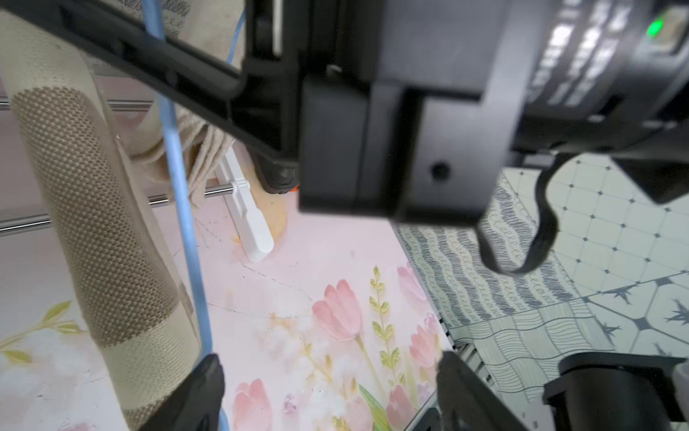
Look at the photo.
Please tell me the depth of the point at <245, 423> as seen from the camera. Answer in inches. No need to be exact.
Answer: approximately 16 in
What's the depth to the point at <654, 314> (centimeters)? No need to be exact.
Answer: approximately 52 cm
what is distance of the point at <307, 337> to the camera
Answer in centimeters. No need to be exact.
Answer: approximately 51 cm
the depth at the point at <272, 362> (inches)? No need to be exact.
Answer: approximately 18 in
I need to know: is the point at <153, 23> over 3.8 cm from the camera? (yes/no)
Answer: yes
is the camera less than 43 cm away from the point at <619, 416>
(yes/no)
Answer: yes
